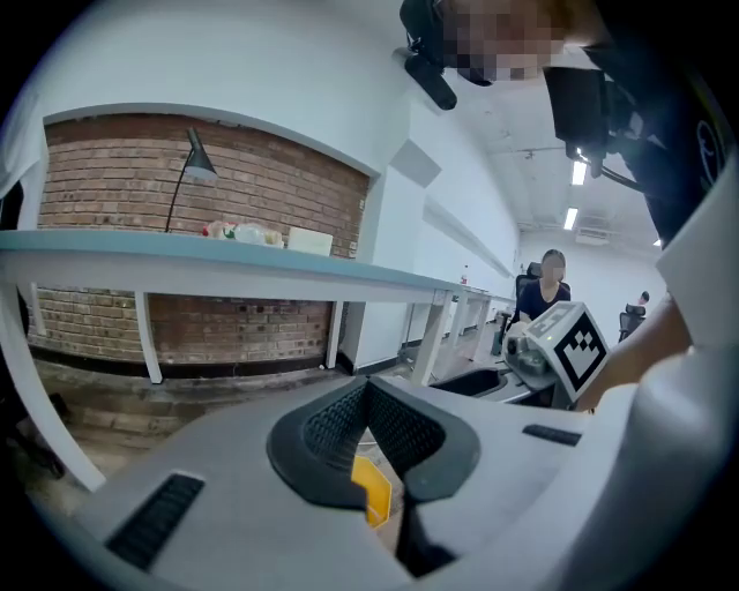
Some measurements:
**Question:** Work out whether point 374,335 or point 483,356 is the more distant one.
[A] point 483,356 [B] point 374,335
**Answer:** A

**Question:** Work out whether point 478,376 or point 416,412 is the more distant one.
[A] point 416,412 [B] point 478,376
**Answer:** B

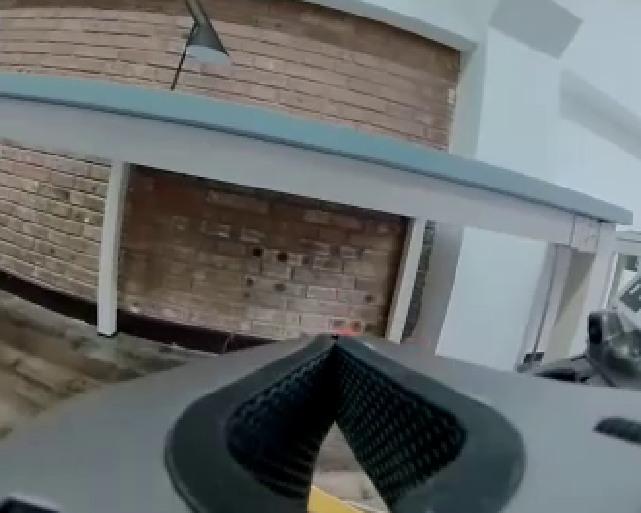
**Question:** Work out whether point 152,0 or point 428,372 is the more distant one.
[A] point 428,372 [B] point 152,0
**Answer:** B

**Question:** Work out whether point 228,208 or point 171,117 is the more distant one.
[A] point 171,117 [B] point 228,208
**Answer:** B

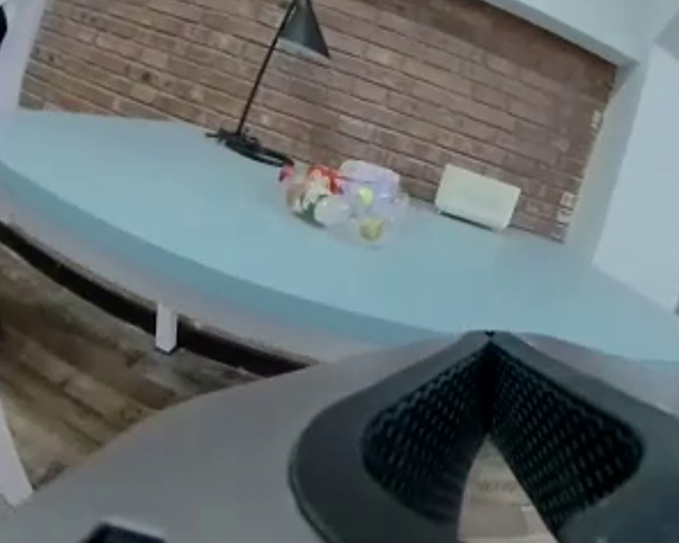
**Question:** Work out whether point 446,326 or point 519,282 is the more distant one.
[A] point 446,326 [B] point 519,282
**Answer:** B

**Question:** Work out whether point 203,88 or point 235,147 is the more distant one.
[A] point 203,88 [B] point 235,147
**Answer:** A

